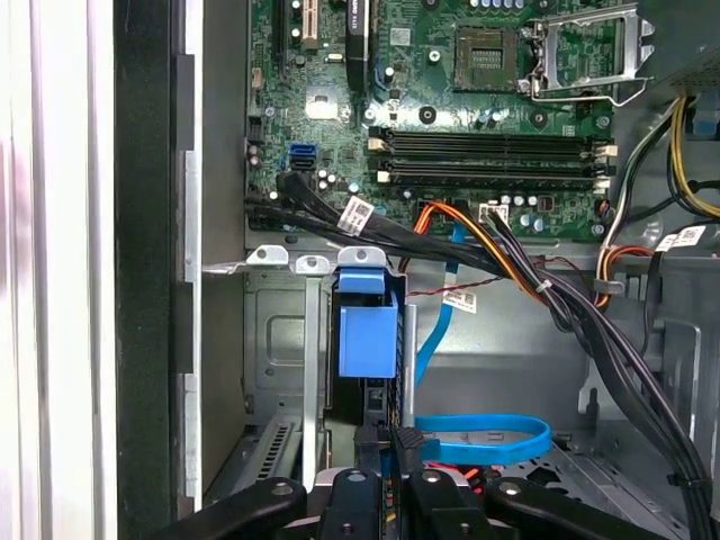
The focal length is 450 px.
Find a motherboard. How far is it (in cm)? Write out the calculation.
Position in the image: (396, 100)
Edges: (249, 113), (611, 121)
Apparent size = sqrt((611 - 249)^2 + (121 - 113)^2) = 362 px
Actual size ≈ 24.4 cm
Depth = focal length * actual size / apparent size = 450 * 24.4 / 362 = 30.3 cm
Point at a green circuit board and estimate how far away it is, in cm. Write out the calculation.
Position in the image: (306, 104)
Edges: (249, 106), (611, 121)
Apparent size = sqrt((611 - 249)^2 + (121 - 106)^2) = 362 px
Actual size ≈ 24.4 cm
Depth = focal length * actual size / apparent size = 450 * 24.4 / 362 = 30.3 cm
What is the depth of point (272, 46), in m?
0.295
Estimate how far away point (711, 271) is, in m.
0.214
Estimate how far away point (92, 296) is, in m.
0.325
